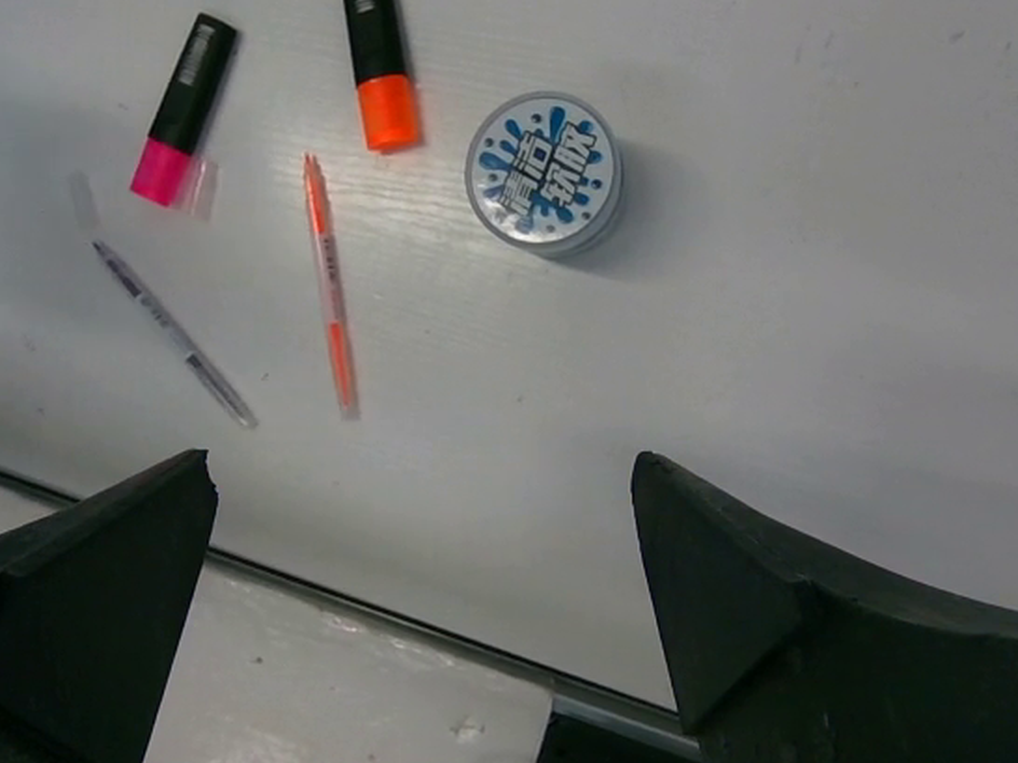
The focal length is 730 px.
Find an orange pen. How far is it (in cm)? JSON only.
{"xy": [329, 284], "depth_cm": 39.4}
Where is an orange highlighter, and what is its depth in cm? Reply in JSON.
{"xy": [373, 41], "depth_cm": 36.4}
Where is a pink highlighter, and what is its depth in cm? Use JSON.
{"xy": [178, 112], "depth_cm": 39.6}
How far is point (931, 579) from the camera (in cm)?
33.9
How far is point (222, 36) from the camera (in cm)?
39.0
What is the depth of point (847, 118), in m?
0.326
